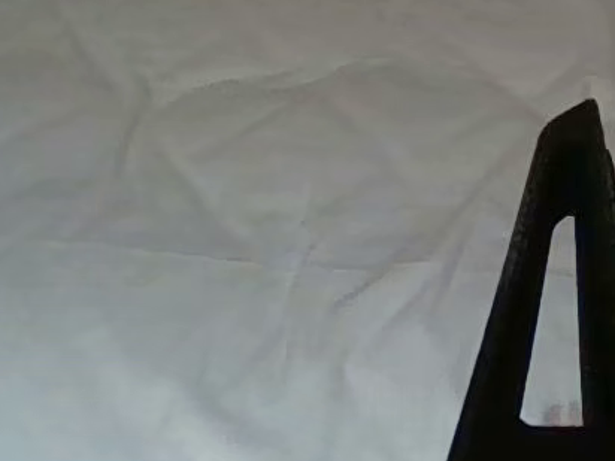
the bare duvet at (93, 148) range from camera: 691 millimetres
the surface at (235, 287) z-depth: 585 millimetres
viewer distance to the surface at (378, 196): 611 millimetres
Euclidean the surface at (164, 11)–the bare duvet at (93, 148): 159 millimetres
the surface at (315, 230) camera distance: 602 millimetres
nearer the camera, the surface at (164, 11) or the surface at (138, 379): The surface at (138, 379)
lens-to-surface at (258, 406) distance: 536 millimetres
